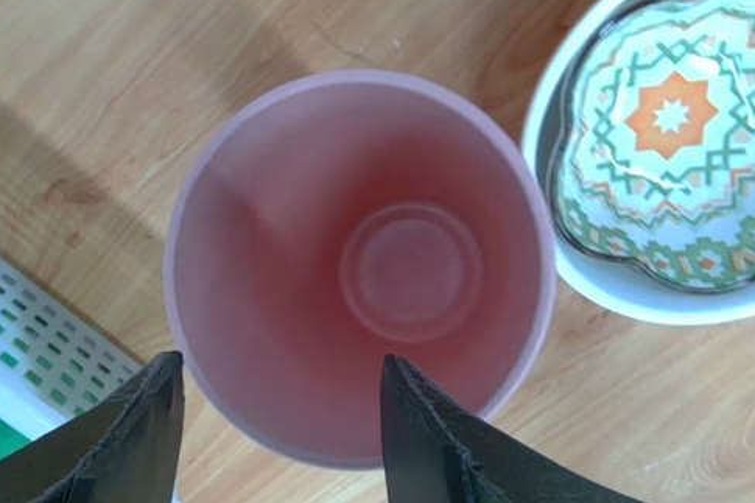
Q: The patterned bowl located at (729, 140) lands on which side, right or left, if the image is flipped side-to-side?
A: Left.
Q: Should the operator aim the camera further right or left to frame the patterned bowl located at (729, 140) in the middle?
A: Right.
